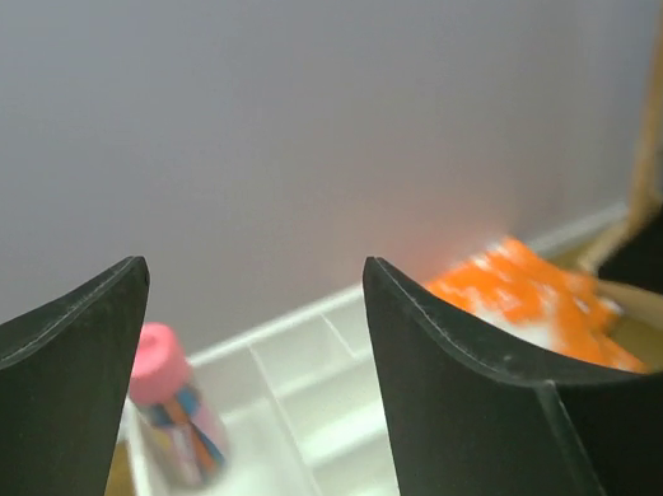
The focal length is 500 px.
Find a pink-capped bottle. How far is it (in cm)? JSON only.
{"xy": [186, 435], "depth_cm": 31.9}
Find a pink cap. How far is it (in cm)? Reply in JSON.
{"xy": [160, 372], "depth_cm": 29.0}
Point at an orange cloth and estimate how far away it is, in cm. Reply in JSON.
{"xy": [545, 304], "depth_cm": 61.7}
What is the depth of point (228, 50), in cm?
52.5
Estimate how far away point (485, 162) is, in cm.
70.1
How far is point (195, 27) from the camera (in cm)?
50.6
